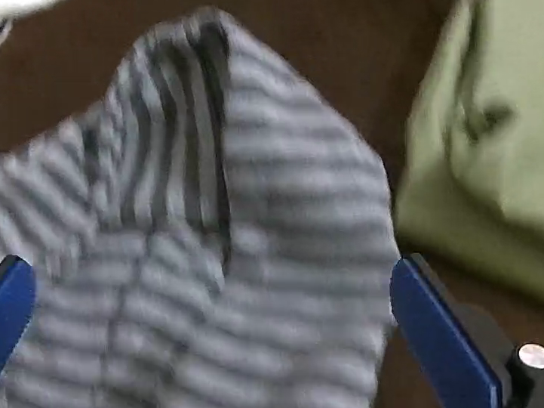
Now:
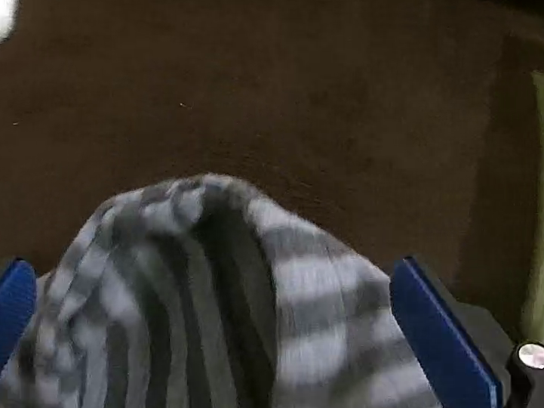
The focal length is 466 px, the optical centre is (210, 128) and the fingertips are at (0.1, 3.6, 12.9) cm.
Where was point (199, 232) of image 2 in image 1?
[197, 51]
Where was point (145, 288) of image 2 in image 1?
[165, 90]
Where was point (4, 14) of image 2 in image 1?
out of view
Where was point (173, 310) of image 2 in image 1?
[180, 104]
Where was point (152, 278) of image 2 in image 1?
[169, 85]
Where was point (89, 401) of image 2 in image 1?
[125, 159]
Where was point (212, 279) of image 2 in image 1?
[203, 80]
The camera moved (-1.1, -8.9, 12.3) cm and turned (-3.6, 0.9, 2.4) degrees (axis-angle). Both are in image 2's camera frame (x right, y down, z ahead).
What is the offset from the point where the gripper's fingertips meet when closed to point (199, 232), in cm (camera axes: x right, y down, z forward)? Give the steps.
In image 1: (197, 51)
Lens distortion: small
With the camera's turn undone = (197, 51) rotated by (3.6, -0.9, -2.4) degrees = (186, 21)
Disparity in y = 21 - 232 = -211 px
Pixels from centre = 21 - 128 = -107 px
Depth = (focal length * move down - pixels from centre * move ahead) / disparity = (466 * (-8.9) - (-107) * 12.3) / (-211) = (-4147.4 - (-1316.1)) / (-211) = -2831.3 / (-211) = 13.4 cm
Right of the camera = (x - centre x) * depth / focal length = (199 - 210) * 13.4 / 466 = -0.3 cm
Down from the camera = (y - centre y) * depth / focal length = (232 - 128) * 13.4 / 466 = 3.0 cm
Offset = (right, down, depth) - fingertips = (-0.3, 3.0, 13.4) - (0.1, 3.6, 12.9) = (-0.4, -0.6, 0.5) cm
Between the fingers? maybe
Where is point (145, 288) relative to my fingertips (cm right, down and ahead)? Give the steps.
In image 1: (165, 90)
Lens distortion: small
With the camera's turn undone = (165, 90) rotated by (3.6, -0.9, -2.4) degrees = (155, 62)
Disparity in y = 62 - 288 = -226 px
Pixels from centre = 62 - 128 = -66 px
Depth = (focal length * move down - pixels from centre * move ahead) / disparity = (466 * (-8.9) - (-66) * 12.3) / (-226) = (-4147.4 - (-811.8)) / (-226) = -3335.6 / (-226) = 14.8 cm
Right of the camera ~ -2.2 cm
Down from the camera ~ 5.3 cm
Offset = (right, down, depth) - fingertips = (-2.2, 5.3, 14.8) - (0.1, 3.6, 12.9) = (-2.3, 1.7, 1.9) cm
Between the fingers? no
